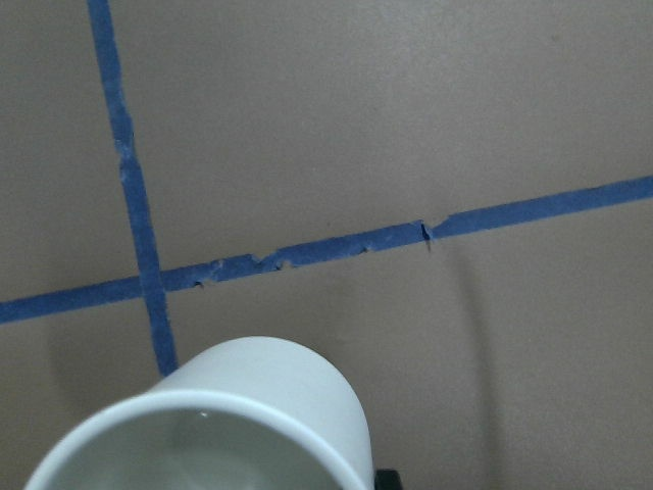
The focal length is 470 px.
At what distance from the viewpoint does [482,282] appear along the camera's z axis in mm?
210

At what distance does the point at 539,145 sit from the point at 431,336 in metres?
0.098

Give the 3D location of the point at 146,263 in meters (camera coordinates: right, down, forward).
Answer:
(-0.082, 0.009, 0.212)

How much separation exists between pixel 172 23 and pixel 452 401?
0.212 m

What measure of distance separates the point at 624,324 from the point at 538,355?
41mm

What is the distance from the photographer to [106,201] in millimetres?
213

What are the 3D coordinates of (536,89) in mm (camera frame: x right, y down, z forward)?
(94, -69, 212)

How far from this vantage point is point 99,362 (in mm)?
211

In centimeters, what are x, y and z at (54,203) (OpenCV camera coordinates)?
(-12.4, -1.8, 21.4)

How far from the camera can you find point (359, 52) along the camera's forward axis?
21.4 centimetres

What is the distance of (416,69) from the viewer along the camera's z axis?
21.3 centimetres

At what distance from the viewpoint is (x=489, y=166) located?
21.2 centimetres

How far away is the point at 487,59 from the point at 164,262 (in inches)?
6.76

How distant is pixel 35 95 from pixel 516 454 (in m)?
0.270

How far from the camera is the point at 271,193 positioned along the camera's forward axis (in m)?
0.212

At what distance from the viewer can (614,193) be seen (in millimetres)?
210

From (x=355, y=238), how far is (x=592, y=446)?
139 mm

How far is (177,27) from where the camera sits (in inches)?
8.47
